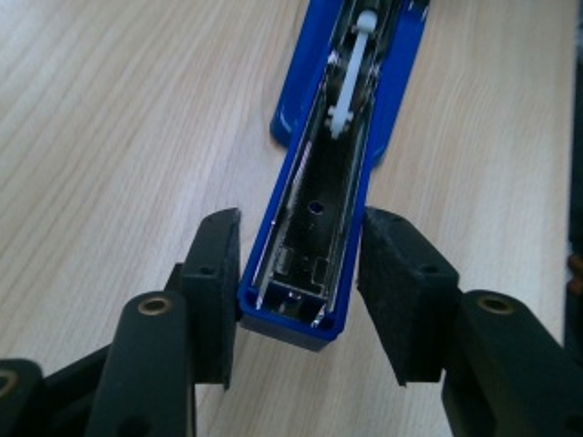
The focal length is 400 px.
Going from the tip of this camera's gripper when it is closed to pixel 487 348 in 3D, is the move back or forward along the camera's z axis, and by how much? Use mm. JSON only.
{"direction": "back", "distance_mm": 52}

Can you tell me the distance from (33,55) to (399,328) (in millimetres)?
191

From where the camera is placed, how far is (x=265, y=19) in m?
0.196

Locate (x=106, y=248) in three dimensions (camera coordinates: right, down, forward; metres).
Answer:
(-0.069, 0.011, 0.142)

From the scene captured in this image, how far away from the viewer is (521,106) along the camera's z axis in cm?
19.6

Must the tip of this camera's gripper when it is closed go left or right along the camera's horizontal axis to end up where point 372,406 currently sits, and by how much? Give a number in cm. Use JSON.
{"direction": "right", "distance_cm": 2.7}

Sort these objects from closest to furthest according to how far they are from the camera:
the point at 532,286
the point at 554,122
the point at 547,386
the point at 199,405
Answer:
the point at 547,386
the point at 199,405
the point at 532,286
the point at 554,122

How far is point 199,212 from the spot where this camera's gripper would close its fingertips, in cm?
5.5

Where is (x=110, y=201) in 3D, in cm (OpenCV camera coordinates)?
(-7.1, -0.7, 14.9)

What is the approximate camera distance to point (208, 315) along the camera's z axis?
0.072 metres

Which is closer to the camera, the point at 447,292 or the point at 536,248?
the point at 447,292

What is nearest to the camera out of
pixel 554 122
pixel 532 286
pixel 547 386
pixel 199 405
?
pixel 547 386

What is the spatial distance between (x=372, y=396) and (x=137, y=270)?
3.69 inches

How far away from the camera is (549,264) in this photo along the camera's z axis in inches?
6.53

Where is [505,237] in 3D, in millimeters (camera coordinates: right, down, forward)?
(87, 8, 168)

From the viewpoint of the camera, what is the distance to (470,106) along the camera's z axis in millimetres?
192

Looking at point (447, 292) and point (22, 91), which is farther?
point (22, 91)

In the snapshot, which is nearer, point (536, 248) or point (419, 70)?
point (536, 248)

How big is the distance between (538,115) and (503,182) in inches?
1.77

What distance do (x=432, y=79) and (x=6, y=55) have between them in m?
0.198

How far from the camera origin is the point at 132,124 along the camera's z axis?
0.164m

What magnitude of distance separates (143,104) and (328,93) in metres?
0.086

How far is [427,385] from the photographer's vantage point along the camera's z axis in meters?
0.141

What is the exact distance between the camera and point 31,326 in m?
0.129

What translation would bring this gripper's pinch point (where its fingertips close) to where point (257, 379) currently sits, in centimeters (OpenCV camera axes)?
(-1.2, 4.7, 2.0)

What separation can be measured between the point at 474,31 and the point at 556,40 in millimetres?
44

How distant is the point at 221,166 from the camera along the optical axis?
0.531 ft
